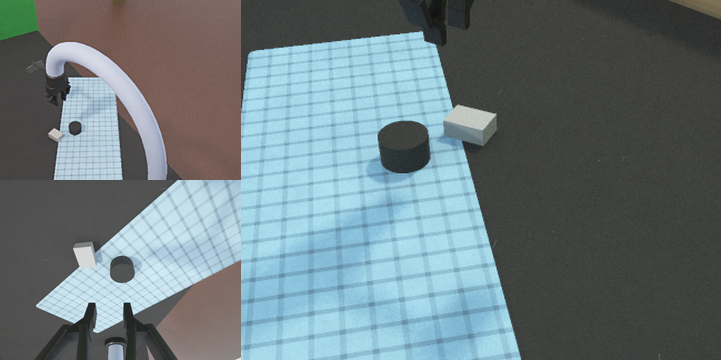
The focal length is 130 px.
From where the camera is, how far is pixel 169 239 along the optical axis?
250mm

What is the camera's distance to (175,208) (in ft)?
0.702

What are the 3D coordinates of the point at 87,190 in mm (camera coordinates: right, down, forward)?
(-50, -122, 195)

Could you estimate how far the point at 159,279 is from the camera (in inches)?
12.39

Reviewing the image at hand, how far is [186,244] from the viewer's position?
25.9 centimetres

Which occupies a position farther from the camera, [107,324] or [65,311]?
[107,324]

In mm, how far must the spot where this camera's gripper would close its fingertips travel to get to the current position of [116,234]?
147

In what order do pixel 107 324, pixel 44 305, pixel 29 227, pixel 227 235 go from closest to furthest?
1. pixel 29 227
2. pixel 227 235
3. pixel 44 305
4. pixel 107 324

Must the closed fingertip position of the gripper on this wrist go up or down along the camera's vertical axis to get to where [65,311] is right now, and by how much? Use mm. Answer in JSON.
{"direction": "down", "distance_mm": 83}

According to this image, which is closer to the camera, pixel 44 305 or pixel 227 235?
pixel 227 235

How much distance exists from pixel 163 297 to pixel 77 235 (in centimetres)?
27.8

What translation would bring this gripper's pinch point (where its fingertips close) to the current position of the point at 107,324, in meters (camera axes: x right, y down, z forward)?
(-0.034, 0.145, 0.298)

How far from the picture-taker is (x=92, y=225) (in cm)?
22.8

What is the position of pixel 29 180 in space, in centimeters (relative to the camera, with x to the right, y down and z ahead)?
(-13.1, -13.0, 18.3)

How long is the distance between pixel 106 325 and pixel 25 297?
259 millimetres

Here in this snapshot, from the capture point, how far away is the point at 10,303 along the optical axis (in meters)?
0.349

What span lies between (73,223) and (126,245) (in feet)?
0.347

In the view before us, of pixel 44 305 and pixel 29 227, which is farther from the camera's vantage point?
pixel 44 305

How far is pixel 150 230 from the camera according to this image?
0.236m

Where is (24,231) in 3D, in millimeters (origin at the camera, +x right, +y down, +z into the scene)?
(-172, -70, 229)

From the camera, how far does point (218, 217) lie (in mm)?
227

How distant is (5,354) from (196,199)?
870 millimetres

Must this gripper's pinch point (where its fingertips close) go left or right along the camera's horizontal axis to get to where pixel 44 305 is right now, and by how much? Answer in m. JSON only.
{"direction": "left", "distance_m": 0.203}

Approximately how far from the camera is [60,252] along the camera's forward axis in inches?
10.17

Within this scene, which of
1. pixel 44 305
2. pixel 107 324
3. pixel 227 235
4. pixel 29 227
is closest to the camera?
pixel 29 227

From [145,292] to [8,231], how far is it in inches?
12.56
